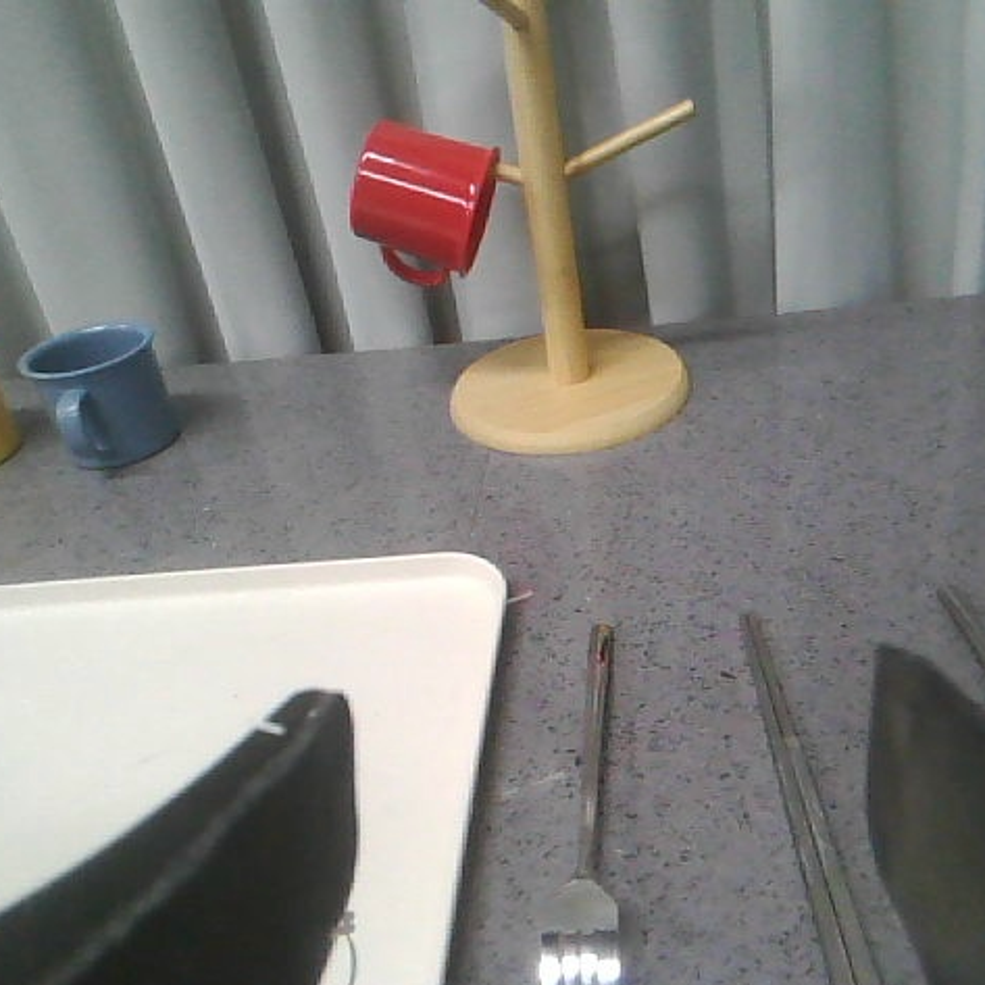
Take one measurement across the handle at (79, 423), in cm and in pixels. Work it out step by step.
Physical size ≈ 4.3 cm
Endpoints: (65, 391), (93, 456)
Apparent size = √((93 − 65)² + (456 − 391)²) = 71 px
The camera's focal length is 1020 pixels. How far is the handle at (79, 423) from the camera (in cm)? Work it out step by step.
Distance = focal length × physical size / apparent size = 1020 × 4.3 / 71 = 61.8 cm
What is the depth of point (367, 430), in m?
0.63
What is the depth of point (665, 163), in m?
0.67
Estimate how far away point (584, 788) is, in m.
0.37
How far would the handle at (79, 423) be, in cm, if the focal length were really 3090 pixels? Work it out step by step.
Distance = focal length × physical size / apparent size = 3090 × 4.3 / 71 = 187.1 cm
